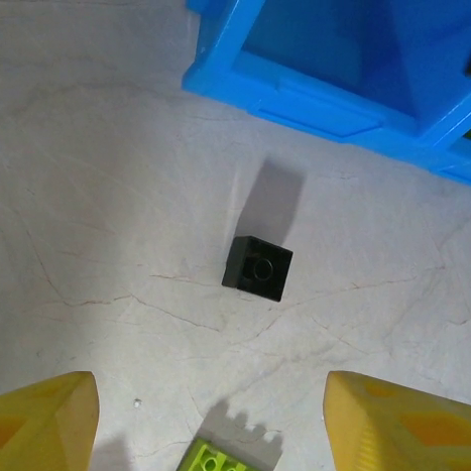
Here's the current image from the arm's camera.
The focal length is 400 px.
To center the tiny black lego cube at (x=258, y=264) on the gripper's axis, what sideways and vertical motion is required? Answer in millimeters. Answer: 30 millimeters to the right, 40 millimeters down.
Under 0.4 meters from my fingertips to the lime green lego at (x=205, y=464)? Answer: Yes.
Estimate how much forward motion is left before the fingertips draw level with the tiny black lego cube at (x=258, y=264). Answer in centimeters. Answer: ~13 centimeters.
